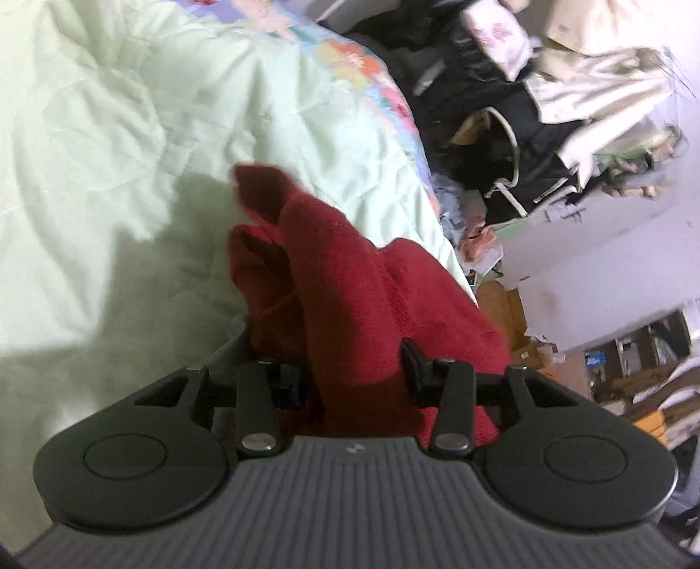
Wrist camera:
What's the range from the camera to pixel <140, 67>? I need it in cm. 15 cm.
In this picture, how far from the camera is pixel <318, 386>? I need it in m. 0.11 m.
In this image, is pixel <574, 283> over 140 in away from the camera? No.
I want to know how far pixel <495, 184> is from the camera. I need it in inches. 45 in.
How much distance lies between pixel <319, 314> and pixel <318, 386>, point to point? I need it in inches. 1 in.
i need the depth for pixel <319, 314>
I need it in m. 0.11 m.
